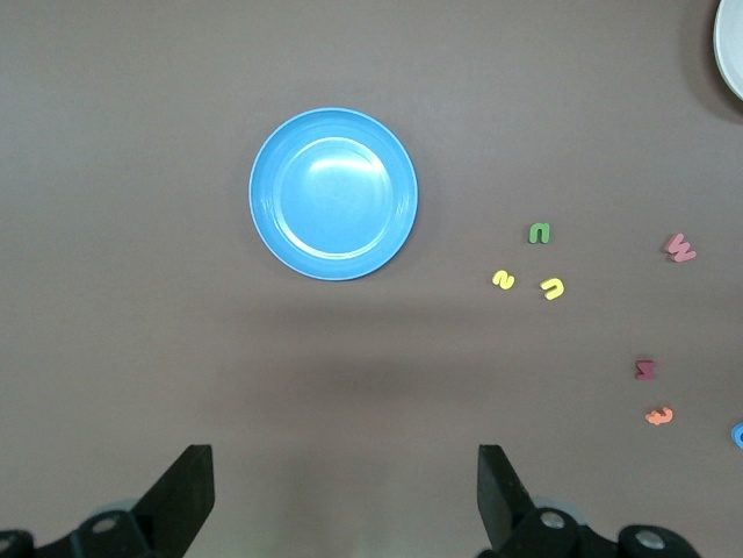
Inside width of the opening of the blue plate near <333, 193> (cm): 19 centimeters
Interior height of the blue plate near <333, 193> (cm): 2 centimeters
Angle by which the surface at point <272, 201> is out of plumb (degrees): 66 deg
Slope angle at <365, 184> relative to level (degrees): 2 deg
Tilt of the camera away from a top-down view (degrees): 10 deg
